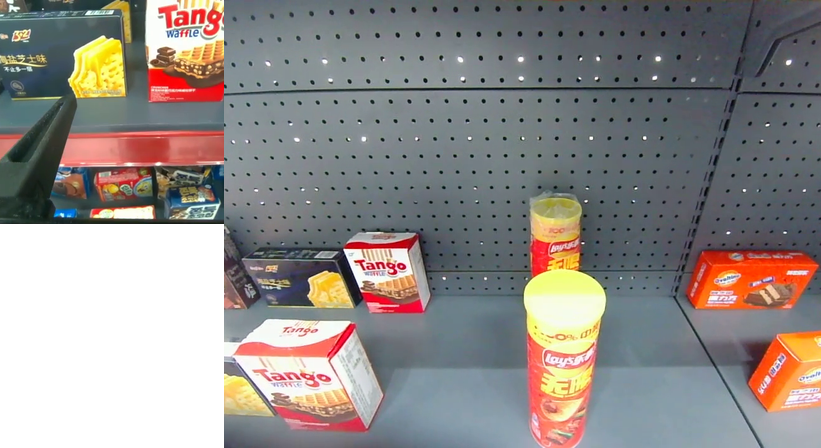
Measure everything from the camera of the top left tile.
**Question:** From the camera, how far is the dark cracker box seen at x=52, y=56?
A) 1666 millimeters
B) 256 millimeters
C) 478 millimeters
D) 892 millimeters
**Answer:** B

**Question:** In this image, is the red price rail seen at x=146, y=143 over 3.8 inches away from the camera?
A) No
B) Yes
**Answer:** B

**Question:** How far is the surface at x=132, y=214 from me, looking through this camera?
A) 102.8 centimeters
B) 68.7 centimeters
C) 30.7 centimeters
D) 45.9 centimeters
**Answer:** D

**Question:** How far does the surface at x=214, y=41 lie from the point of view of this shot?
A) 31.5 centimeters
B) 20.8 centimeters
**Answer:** B

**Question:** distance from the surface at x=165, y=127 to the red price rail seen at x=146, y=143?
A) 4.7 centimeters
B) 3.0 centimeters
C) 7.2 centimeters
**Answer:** B

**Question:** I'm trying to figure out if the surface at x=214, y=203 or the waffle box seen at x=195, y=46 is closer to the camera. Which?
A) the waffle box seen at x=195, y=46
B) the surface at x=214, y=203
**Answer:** A

